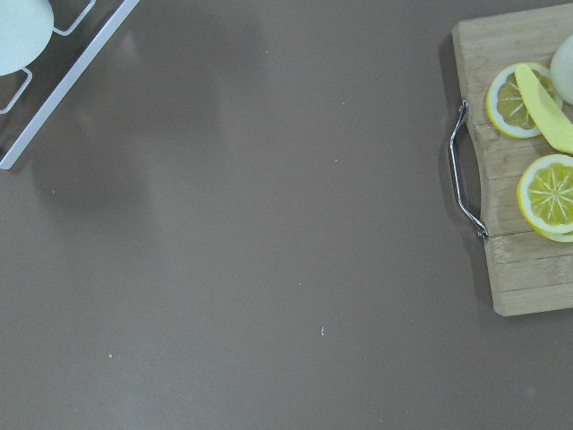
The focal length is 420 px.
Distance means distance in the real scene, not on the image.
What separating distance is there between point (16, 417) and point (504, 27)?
1.766 ft

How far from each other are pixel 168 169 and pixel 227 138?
2.32 inches

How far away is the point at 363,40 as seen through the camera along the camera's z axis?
35.3 cm

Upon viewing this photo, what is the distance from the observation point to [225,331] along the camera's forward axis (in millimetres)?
363

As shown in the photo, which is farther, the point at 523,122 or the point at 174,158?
the point at 174,158

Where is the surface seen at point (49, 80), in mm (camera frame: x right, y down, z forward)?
(-210, -122, 368)

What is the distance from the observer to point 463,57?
1.094ft

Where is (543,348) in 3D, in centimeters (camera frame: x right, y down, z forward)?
(21.3, 11.0, 34.6)

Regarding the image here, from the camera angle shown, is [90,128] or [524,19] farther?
[90,128]

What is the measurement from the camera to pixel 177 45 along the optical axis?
1.194 ft

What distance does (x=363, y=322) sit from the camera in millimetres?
355

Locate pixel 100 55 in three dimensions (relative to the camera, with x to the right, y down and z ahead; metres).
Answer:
(-0.165, -0.143, 0.368)

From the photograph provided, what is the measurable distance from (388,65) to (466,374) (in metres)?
0.27

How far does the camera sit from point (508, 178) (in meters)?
0.33

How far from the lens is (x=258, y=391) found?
1.186ft

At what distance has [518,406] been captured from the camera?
34.7 centimetres

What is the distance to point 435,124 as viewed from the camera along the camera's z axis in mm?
350

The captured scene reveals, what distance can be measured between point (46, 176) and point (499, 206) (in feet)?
1.27

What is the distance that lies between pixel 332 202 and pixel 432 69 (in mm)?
140

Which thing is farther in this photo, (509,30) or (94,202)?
(94,202)

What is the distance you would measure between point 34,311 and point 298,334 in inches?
9.39
